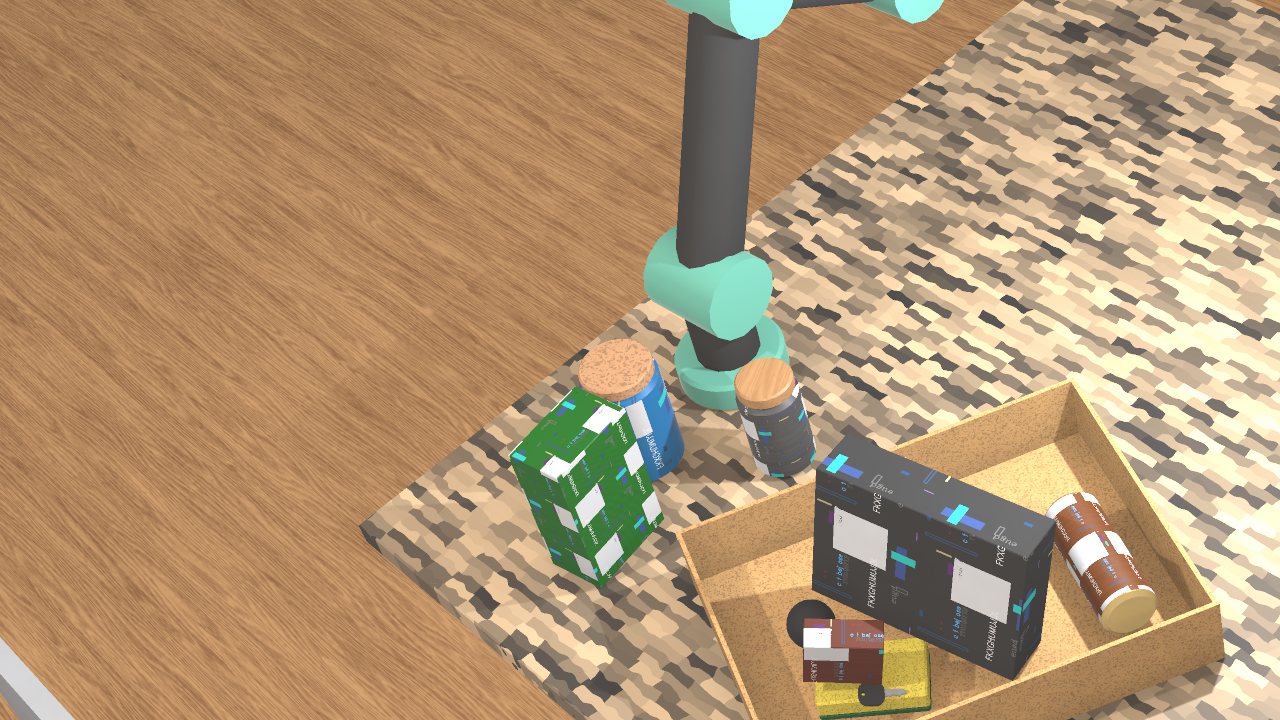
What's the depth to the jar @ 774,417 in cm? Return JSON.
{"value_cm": 217}
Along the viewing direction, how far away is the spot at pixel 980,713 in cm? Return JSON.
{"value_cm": 193}
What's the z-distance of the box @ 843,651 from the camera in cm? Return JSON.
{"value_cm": 196}
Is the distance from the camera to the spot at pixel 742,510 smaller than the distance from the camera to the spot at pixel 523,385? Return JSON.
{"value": true}
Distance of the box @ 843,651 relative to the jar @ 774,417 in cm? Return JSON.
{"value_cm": 29}
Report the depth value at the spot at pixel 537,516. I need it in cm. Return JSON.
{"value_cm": 218}
